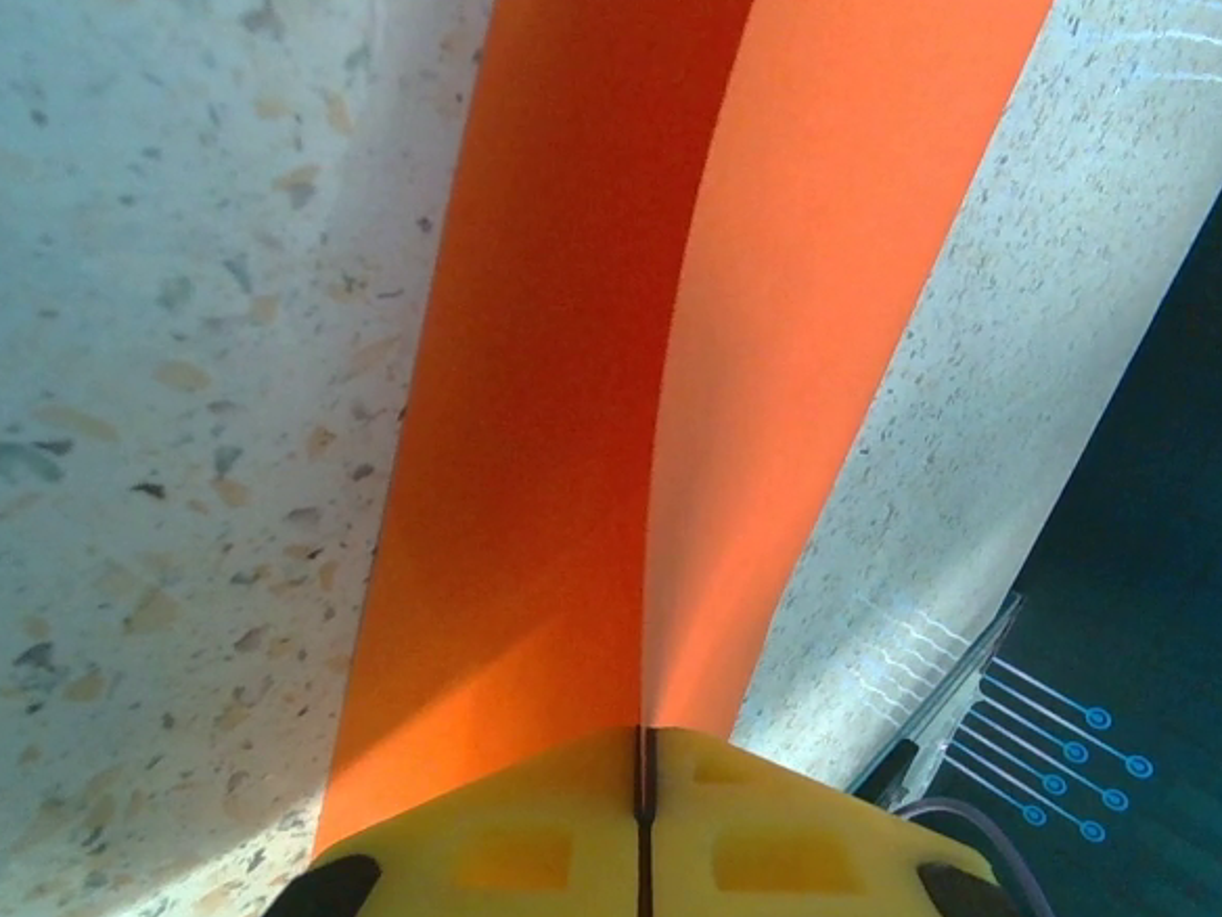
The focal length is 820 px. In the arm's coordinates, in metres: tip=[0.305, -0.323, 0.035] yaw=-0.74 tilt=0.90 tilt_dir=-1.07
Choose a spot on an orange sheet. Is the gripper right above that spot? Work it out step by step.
Orange sheet: at (511, 616)
Where the gripper would land: (506, 659)
Gap right in the picture ≈ -0.003 m
Gap up in the picture ≈ 0.019 m
Picture right, in the arm's axes = (cos(yaw), sin(yaw)) = (cos(-0.74), sin(-0.74)) = (0.738, -0.674)
Picture up, in the arm's axes = (-sin(yaw), cos(yaw)) = (0.674, 0.738)
Move = gap right × picture right + gap up × picture up = -0.003 × (0.738, -0.674) + 0.019 × (0.674, 0.738) = (0.011, 0.016) m
New position = tip + move = (0.305, -0.323) + (0.011, 0.016) = (0.316, -0.307) m
Length of the move = √(0.011² + 0.016²) = 0.019 m
Lined up (within 0.02 m)? 0.019 < 0.02, so yes
